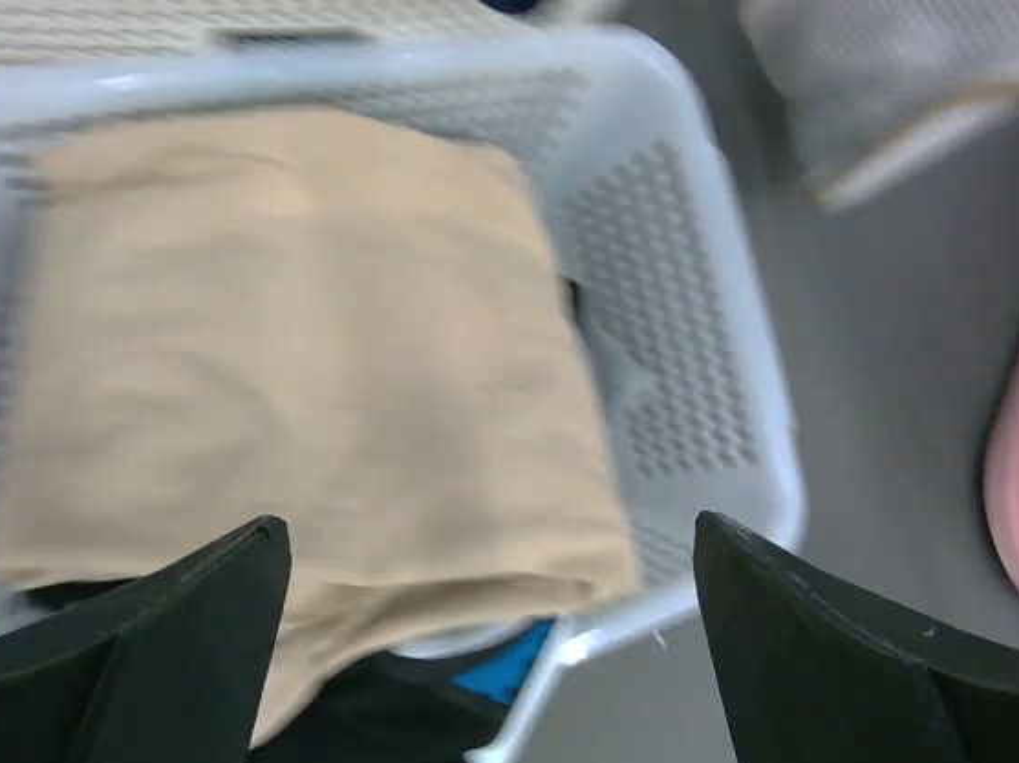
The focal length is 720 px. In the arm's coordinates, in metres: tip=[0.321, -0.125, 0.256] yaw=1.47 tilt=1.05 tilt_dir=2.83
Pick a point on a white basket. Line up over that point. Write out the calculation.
White basket: at (597, 108)
Going straight down, the gripper lands at: (380, 537)
Offset right in the picture ≈ 0.111 m
Offset up in the picture ≈ 0.212 m
Picture right, in the arm's axes = (cos(yaw), sin(yaw)) = (cos(1.47), sin(1.47)) = (0.101, 0.995)
Picture up, in the arm's axes = (-sin(yaw), cos(yaw)) = (-0.995, 0.101)
Move = offset right × picture right + offset up × picture up = 0.111 × (0.101, 0.995) + 0.212 × (-0.995, 0.101) = (-0.200, 0.132) m
New position = tip + move = (0.321, -0.125) + (-0.200, 0.132) = (0.121, 0.007) m
Distance to move = √((-0.200)² + 0.132²) = 0.240 m
Lined up to begin with (within 0.02 m)? 0.240 ≥ 0.02, so no
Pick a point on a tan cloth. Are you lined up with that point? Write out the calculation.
Tan cloth: at (297, 319)
Going straight down, the gripper lands at: (380, 537)
Offset right in the picture ≈ -0.032 m
Offset up in the picture ≈ 0.083 m
Picture right, in the arm's axes = (cos(yaw), sin(yaw)) = (cos(1.47), sin(1.47)) = (0.101, 0.995)
Picture up, in the arm's axes = (-sin(yaw), cos(yaw)) = (-0.995, 0.101)
Move = offset right × picture right + offset up × picture up = -0.032 × (0.101, 0.995) + 0.083 × (-0.995, 0.101) = (-0.086, -0.023) m
New position = tip + move = (0.321, -0.125) + (-0.086, -0.023) = (0.235, -0.148) m
Distance to move = √((-0.086)² + (-0.023)²) = 0.089 m
Lined up (within 0.02 m)? 0.089 ≥ 0.02, so no
